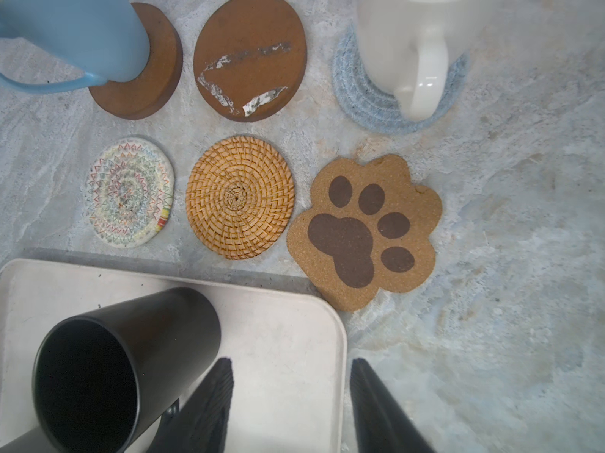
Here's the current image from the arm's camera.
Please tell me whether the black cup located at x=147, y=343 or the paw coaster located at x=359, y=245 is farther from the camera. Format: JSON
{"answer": "paw coaster"}
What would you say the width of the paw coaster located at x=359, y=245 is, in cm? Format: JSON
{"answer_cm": 11.5}
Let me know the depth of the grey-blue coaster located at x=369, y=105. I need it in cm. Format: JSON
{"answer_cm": 21.5}
